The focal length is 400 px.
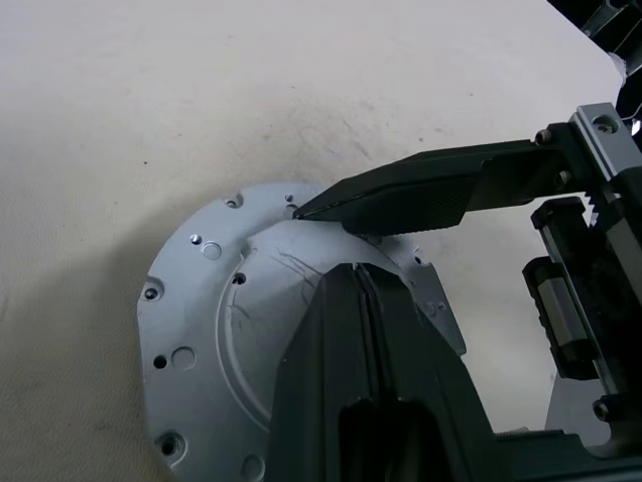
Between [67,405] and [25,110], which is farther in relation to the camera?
[25,110]

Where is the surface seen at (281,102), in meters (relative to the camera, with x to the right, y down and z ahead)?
(-0.018, -0.064, 0.183)

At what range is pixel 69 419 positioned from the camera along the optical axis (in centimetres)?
9.8

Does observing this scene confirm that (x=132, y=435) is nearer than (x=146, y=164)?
Yes

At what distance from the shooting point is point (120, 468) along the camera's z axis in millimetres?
97

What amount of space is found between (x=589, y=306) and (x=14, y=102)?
18.4 centimetres

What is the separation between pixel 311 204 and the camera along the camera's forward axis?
116 mm

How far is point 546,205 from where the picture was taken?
0.379 ft

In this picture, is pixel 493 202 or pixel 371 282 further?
pixel 493 202

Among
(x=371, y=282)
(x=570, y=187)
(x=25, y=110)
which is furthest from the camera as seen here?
(x=25, y=110)

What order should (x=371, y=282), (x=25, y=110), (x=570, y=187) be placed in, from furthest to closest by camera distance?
(x=25, y=110)
(x=570, y=187)
(x=371, y=282)

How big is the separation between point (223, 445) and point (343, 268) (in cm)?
4.8

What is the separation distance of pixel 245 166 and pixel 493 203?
9.2cm

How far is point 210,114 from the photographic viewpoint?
163mm

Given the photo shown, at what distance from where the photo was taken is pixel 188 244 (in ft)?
0.339

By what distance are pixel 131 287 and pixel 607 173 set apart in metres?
0.134

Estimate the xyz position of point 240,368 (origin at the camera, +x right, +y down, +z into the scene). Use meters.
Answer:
(-0.018, 0.028, 0.087)

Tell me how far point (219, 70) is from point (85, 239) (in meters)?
0.099

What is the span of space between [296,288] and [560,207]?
80 mm

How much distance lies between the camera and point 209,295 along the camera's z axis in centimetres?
9.7

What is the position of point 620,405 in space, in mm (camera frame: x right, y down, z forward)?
(66, 36, 86)

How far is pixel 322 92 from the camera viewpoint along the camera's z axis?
0.648 feet

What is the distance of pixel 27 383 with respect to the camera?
98 mm
